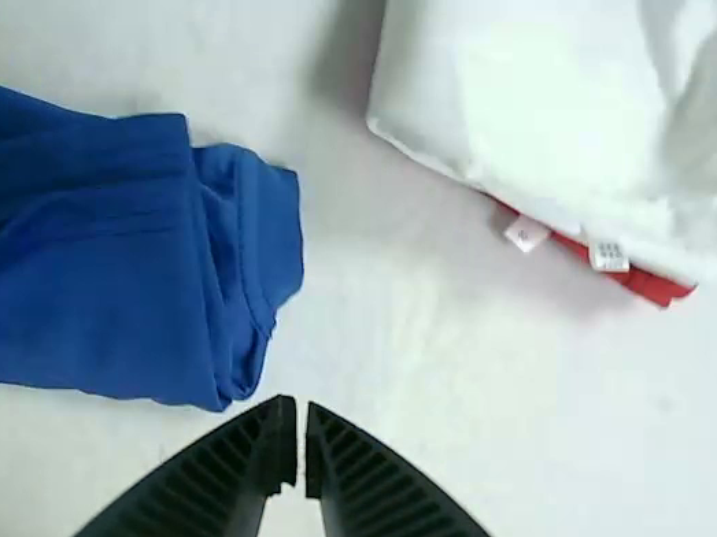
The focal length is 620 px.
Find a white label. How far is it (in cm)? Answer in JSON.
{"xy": [527, 233], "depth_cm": 25.1}
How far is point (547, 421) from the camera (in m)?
0.270
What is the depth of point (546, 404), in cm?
27.0
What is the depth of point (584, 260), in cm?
26.6
